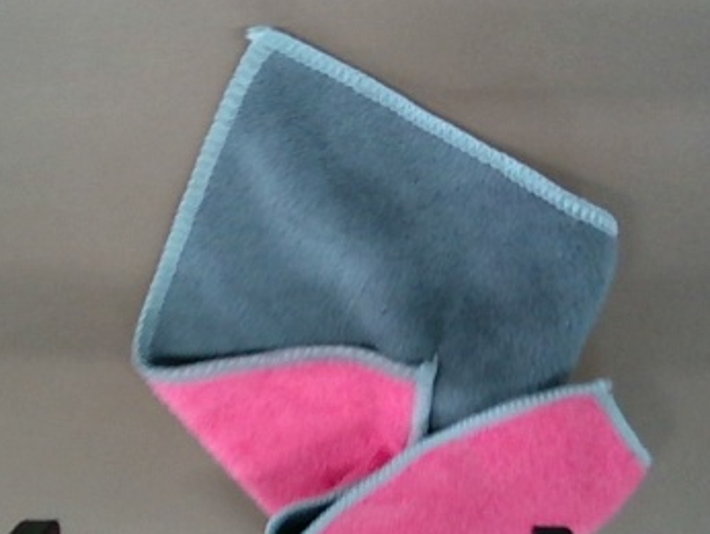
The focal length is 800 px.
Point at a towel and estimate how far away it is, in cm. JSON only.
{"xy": [376, 300], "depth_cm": 27.6}
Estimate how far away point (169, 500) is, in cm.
31.5
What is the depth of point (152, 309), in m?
0.281
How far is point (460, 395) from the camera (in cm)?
27.7
